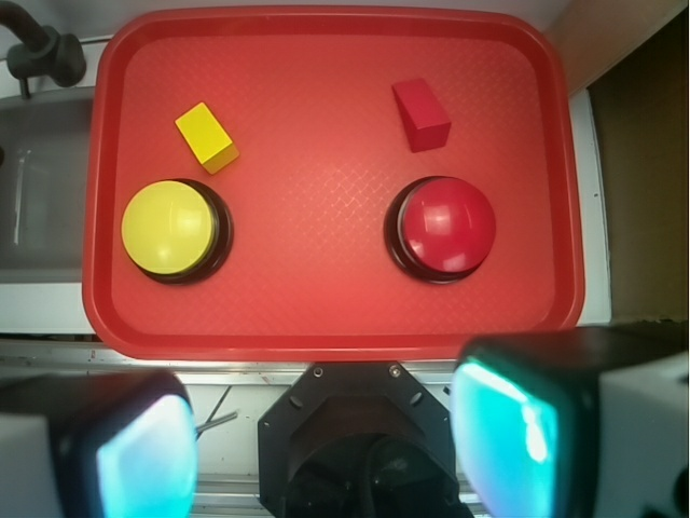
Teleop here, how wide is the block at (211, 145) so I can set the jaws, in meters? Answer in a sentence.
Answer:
In reality, the block at (211, 145) is 0.030m wide.
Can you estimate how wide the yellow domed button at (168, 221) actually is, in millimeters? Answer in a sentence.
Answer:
The estimated width of the yellow domed button at (168, 221) is 69mm.
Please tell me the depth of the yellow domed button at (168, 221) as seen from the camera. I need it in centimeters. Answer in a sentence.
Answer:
The yellow domed button at (168, 221) is at a depth of 25.8cm.
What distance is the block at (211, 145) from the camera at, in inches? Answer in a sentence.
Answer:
From where the picture was taken, the block at (211, 145) is about 11.0in away.
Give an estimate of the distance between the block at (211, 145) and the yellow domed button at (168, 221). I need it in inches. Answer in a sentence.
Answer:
The vector from the block at (211, 145) to the yellow domed button at (168, 221) has a length of 2.8in.
